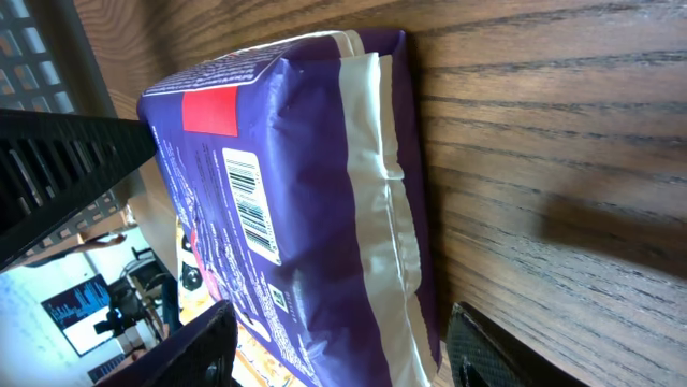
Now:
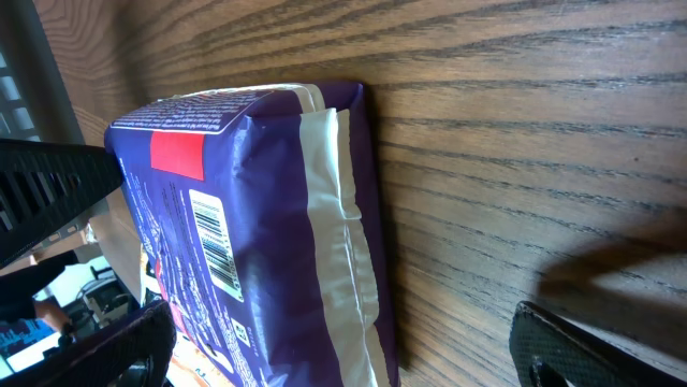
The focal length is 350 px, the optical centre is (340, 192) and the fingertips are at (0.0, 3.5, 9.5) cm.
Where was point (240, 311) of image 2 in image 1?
[278, 275]
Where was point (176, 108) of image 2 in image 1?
[207, 68]
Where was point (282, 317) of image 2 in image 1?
[321, 281]
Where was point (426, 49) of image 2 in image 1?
out of view
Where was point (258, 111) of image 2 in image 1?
[294, 54]
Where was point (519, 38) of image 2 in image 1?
out of view
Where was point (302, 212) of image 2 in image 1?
[342, 168]
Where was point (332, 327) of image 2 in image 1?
[372, 294]
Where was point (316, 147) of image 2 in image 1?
[356, 97]
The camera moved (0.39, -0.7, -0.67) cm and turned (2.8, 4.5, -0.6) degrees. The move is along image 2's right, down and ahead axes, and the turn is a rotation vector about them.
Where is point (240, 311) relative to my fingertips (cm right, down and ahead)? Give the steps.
Same point in image 1: (278, 275)
Lens distortion: small
With the camera's turn undone = (278, 275) rotated by (-2.8, -4.5, 0.6) degrees = (247, 294)
Shift in y = 294 - 311 = -17 px
Pixels from centre = 294 - 192 = 102 px
Depth = (focal length * move down - pixels from centre * move ahead) / shift = (350 * (-0.7) - 102 * (-0.67)) / (-17) = (-245 - (-68.34)) / (-17) = -176.66 / (-17) = 10.4 cm
Right of the camera = (x - centre x) * depth / focal length = (240 - 340) * 10.4 / 350 = -3.0 cm
Down from the camera = (y - centre y) * depth / focal length = (311 - 192) * 10.4 / 350 = 3.5 cm
From the fingertips = (right, down, depth) - fingertips = (-3.0, 3.5, 10.4) - (0.0, 3.5, 9.5) = (-3.0, 0.0, 0.9) cm
Between the fingers? maybe
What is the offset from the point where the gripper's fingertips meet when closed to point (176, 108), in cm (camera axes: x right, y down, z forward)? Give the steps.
Same point in image 1: (207, 68)
Lens distortion: small
With the camera's turn undone = (207, 68) rotated by (-2.8, -4.5, 0.6) degrees = (178, 82)
Shift in y = 82 - 108 = -26 px
Pixels from centre = 82 - 192 = -110 px
Depth = (focal length * move down - pixels from centre * move ahead) / shift = (350 * (-0.7) - (-110) * (-0.67)) / (-26) = (-245 - 73.7) / (-26) = -318.7 / (-26) = 12.3 cm
Right of the camera = (x - centre x) * depth / focal length = (176 - 340) * 12.3 / 350 = -5.8 cm
Down from the camera = (y - centre y) * depth / focal length = (108 - 192) * 12.3 / 350 = -3.0 cm
From the fingertips = (right, down, depth) - fingertips = (-5.8, -3.0, 12.3) - (0.0, 3.5, 9.5) = (-5.8, -6.5, 2.8) cm
Between the fingers? no
